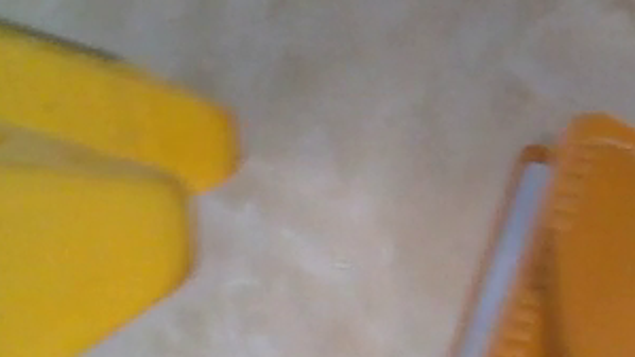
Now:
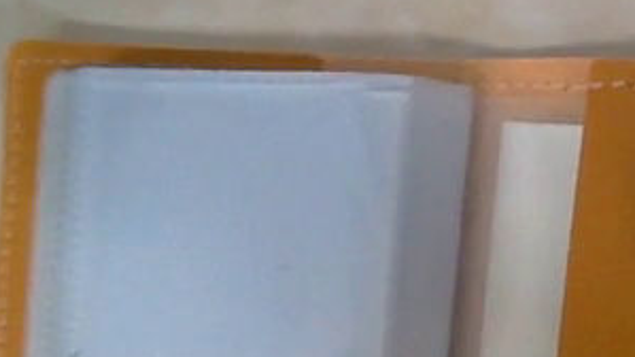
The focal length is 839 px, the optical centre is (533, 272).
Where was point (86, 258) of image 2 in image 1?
out of view
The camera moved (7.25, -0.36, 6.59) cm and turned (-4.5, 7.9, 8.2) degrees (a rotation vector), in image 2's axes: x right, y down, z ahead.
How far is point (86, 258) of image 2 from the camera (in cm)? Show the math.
In image 1: out of view, so can't triangulate
Depth ~ 13.0 cm
